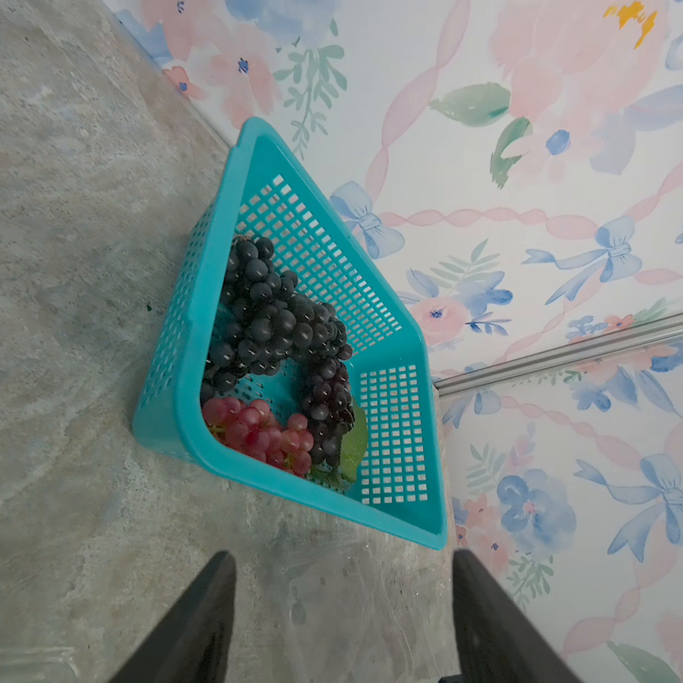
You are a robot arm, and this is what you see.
lateral gap from the fingertips to the teal basket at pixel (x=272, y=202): 6.7 cm left
the teal basket vert. offset from the tool axis, wrist cam: 4.2 cm up
the teal basket approach-axis distance ahead of gripper: 30.3 cm
